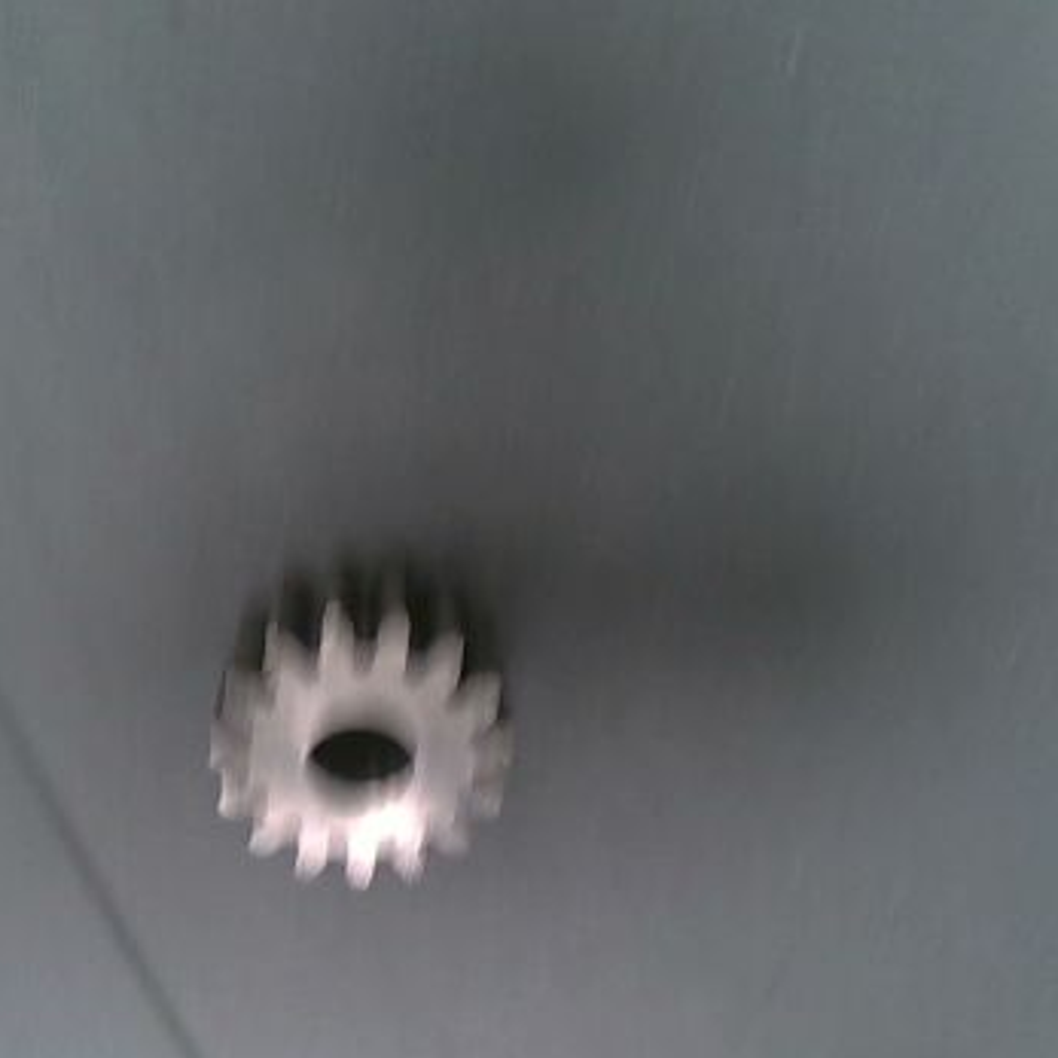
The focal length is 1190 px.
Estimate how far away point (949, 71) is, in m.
0.143
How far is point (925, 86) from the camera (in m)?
0.144
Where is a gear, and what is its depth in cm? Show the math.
Pixel: (358, 733)
Edge pixels: (213, 748), (505, 721)
Size in the image = sqrt((505 - 213)^2 + (748 - 721)^2) = 293 px
True size ≈ 3.9 cm
Depth = focal length * true size / size in the image = 1190 * 3.9 / 293 = 15.8 cm
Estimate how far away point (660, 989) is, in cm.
22.1
